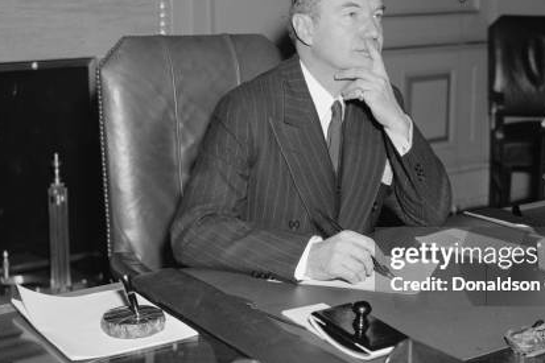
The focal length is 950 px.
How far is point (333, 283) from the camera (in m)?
1.665
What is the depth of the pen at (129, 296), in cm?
142.7
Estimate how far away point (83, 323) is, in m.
1.438
